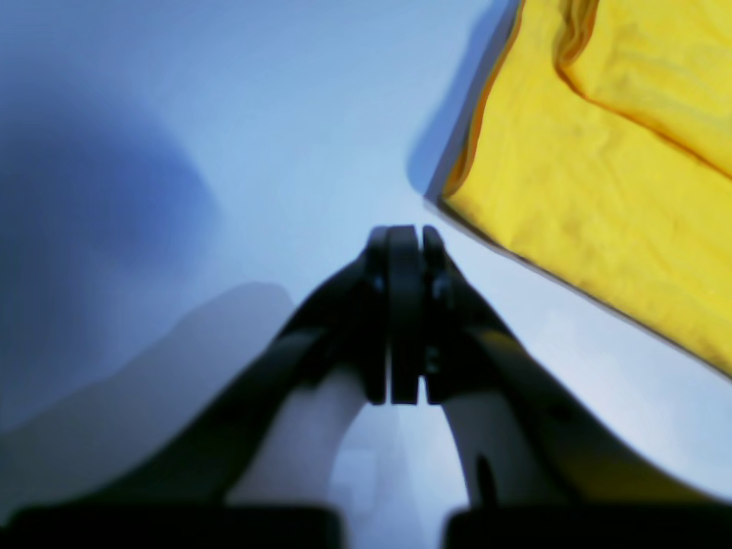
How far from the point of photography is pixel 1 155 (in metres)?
0.158

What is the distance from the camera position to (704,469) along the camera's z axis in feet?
0.670

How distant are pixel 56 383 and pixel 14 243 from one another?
0.168 ft

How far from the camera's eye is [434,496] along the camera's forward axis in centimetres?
17.4

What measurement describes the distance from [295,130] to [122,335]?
4.04 inches

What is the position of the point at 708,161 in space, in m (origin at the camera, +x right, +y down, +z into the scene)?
(0.196, -0.065, 0.220)

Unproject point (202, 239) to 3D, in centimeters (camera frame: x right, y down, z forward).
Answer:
(-6.2, -1.3, 16.5)

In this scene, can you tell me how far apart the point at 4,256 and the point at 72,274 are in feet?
0.072

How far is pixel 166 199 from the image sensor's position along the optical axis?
16.5 centimetres

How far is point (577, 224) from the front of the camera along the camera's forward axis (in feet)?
0.644

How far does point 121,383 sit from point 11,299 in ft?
0.153

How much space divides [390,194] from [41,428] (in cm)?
15.3

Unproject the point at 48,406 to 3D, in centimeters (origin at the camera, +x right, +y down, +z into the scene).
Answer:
(-10.9, 4.5, 15.0)

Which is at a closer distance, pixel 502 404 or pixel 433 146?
pixel 502 404

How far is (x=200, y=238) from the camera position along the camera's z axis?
16.5 cm

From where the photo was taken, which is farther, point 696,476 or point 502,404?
point 696,476

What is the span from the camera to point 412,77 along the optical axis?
189 millimetres

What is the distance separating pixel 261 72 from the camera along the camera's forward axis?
17.7 centimetres

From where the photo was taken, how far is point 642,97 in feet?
0.688

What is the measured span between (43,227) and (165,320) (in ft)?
0.174
